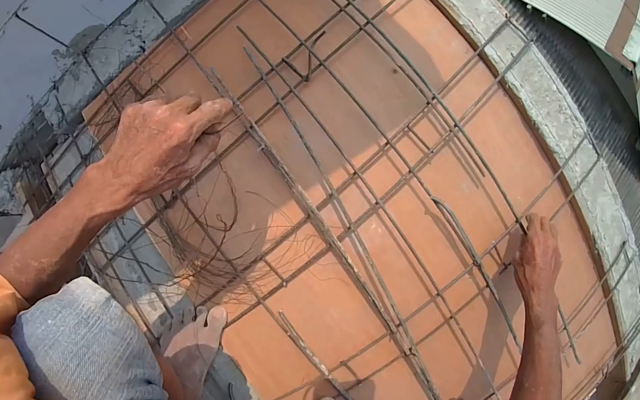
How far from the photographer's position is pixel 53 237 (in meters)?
0.234

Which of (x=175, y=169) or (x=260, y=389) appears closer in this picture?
(x=175, y=169)

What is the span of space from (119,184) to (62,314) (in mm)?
123

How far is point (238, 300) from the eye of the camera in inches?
20.57

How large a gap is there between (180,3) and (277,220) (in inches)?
17.72

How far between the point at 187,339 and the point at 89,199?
1.098 feet

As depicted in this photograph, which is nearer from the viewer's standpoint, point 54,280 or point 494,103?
point 54,280

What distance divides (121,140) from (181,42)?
327 millimetres

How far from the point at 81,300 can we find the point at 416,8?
626 millimetres

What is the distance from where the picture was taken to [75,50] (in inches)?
20.08

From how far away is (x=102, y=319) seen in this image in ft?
0.627

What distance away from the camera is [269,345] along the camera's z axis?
0.523 metres

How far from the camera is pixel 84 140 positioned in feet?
1.707

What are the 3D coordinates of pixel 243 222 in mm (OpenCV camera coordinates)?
(-118, 36, 522)

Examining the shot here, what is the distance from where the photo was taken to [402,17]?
1.736 ft

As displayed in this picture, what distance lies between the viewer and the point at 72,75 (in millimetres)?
534

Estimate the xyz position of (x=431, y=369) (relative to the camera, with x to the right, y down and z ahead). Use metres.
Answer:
(0.200, 0.281, 0.508)

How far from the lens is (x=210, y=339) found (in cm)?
50.1

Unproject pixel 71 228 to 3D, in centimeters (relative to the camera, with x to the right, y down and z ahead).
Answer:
(-21.2, 2.8, 24.1)

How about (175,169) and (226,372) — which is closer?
(175,169)

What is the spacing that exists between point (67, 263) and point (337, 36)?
0.485 m
